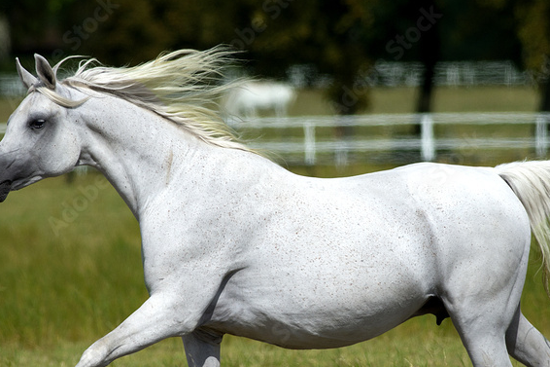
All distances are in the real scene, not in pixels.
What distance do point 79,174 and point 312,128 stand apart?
5.57 m

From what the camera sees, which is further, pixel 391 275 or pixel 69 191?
pixel 69 191

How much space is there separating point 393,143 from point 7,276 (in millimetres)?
9420

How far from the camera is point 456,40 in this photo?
2485 cm

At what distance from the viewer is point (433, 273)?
4.11 m

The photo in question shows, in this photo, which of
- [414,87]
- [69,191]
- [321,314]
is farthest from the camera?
[414,87]

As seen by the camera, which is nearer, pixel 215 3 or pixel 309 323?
pixel 309 323

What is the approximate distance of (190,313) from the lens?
155 inches

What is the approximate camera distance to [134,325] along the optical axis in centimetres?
383

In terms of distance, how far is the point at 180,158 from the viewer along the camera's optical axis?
4.24 metres

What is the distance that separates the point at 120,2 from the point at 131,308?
20.2m

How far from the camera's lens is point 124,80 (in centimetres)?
434

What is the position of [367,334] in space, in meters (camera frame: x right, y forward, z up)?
(0.41, 4.12, -0.66)

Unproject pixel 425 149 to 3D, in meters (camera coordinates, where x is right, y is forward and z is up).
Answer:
(2.85, 17.92, 0.64)

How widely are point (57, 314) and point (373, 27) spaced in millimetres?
20081

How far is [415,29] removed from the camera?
25285mm

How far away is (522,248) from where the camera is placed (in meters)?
4.20

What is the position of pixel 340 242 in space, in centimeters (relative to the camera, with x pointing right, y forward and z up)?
(28, 402, -25)

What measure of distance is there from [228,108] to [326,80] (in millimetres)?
25735

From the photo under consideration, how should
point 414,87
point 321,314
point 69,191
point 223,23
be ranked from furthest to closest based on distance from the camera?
1. point 414,87
2. point 223,23
3. point 69,191
4. point 321,314

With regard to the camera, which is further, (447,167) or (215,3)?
(215,3)

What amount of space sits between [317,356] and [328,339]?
3171mm

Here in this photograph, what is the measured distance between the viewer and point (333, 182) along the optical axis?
4.23m
